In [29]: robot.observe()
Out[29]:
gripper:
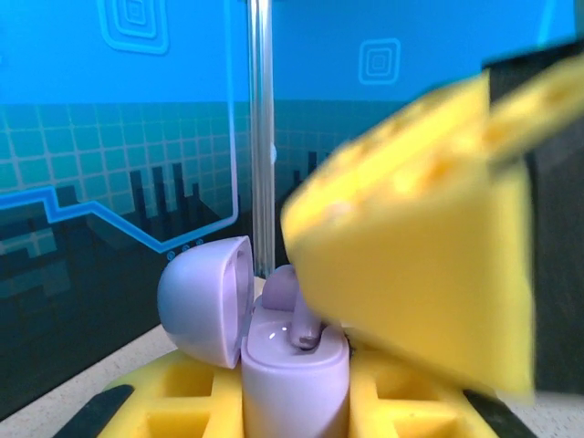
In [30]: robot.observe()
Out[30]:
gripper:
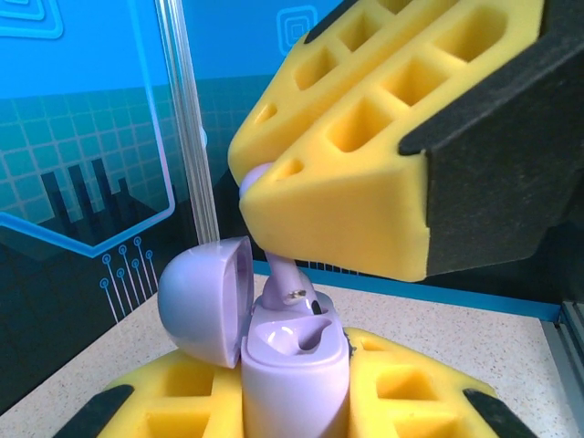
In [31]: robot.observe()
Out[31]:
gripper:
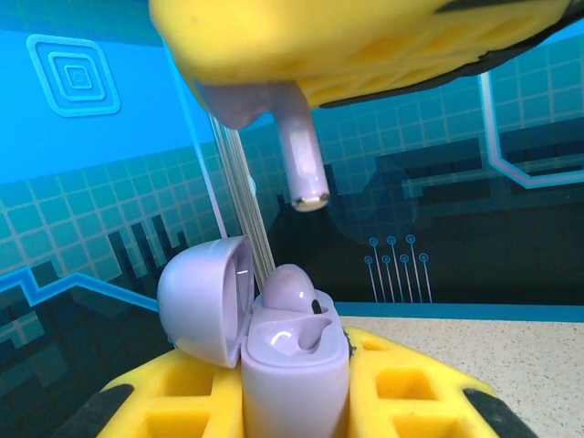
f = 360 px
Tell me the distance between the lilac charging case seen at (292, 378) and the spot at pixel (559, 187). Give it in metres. Around 0.639 metres
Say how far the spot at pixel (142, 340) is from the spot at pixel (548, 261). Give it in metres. Around 0.676 metres
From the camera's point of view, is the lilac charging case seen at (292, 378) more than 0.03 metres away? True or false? True
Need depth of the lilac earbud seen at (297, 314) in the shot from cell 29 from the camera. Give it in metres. Around 0.069 metres
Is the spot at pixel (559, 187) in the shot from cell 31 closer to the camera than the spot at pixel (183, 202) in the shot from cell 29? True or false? True
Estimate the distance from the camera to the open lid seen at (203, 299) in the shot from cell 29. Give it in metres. Around 0.058 metres
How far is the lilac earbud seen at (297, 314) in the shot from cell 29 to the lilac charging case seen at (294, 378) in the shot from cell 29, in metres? Around 0.015 metres
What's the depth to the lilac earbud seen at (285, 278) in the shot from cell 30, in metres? Around 0.078 metres
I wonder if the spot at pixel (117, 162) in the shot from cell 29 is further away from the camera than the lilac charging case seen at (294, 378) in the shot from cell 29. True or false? True
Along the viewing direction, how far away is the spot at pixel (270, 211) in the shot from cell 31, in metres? Around 0.805 metres
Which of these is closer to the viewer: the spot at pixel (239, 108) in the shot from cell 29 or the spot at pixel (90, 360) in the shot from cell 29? The spot at pixel (90, 360) in the shot from cell 29
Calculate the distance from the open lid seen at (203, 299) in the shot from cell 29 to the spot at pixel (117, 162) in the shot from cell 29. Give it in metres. Around 0.565 metres
